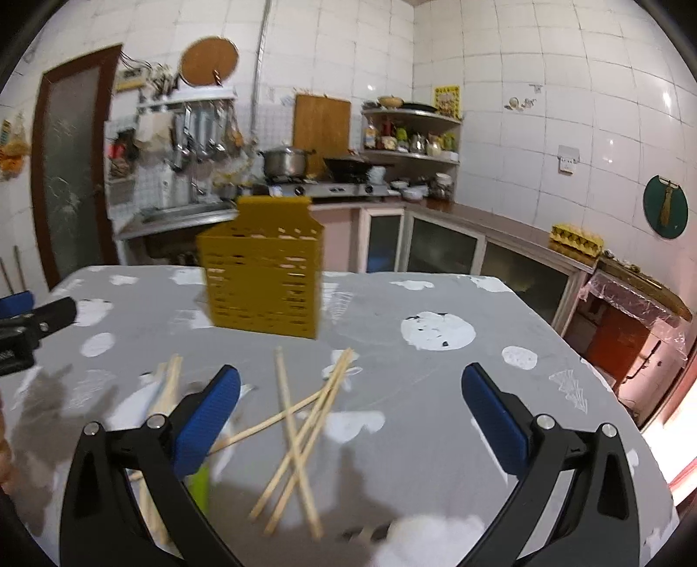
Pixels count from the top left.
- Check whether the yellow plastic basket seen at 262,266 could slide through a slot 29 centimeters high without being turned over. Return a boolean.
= true
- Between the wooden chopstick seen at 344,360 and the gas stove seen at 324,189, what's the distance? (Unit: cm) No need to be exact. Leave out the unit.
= 114
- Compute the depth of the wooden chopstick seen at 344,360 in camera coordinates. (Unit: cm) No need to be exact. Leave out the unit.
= 30
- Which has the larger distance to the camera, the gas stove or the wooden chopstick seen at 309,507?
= gas stove
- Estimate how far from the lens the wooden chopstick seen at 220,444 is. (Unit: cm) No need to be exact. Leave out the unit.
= 18
